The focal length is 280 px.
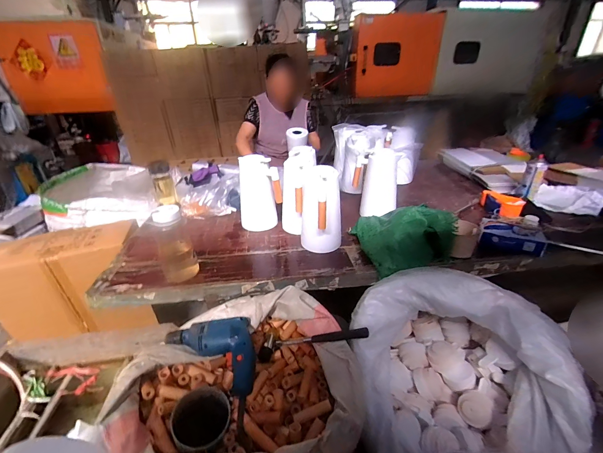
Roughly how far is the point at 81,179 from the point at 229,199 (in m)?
0.841

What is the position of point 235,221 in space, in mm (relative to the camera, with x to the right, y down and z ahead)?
(-246, -18, 1054)

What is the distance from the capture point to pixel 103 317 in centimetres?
100.5

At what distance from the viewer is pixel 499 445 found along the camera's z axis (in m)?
0.586

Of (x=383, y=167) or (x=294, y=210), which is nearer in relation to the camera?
(x=294, y=210)

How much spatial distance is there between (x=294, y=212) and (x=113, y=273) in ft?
1.807

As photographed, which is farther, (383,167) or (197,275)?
(383,167)

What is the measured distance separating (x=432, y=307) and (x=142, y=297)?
732 mm

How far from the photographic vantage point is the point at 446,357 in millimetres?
711

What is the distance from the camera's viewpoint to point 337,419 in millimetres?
506

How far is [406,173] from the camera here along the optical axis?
58.91 inches

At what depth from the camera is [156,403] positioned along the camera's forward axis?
0.576 metres

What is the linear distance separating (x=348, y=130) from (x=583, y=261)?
1044 millimetres

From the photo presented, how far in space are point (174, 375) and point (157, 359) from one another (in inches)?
1.95

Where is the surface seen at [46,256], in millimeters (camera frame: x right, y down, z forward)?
(-797, 93, 881)

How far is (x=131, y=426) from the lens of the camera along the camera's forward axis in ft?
1.631

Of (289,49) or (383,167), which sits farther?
(289,49)

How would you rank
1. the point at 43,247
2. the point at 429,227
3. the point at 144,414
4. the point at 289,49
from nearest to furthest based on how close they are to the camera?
1. the point at 144,414
2. the point at 429,227
3. the point at 43,247
4. the point at 289,49

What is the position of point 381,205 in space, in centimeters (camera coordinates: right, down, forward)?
(30.4, -8.2, 107.9)

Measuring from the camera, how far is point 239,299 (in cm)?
78.2

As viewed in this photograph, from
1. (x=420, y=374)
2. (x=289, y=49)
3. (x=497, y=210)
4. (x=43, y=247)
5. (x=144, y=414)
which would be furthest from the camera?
(x=289, y=49)

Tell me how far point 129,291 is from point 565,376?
0.984 m

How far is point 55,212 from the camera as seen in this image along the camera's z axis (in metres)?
1.128
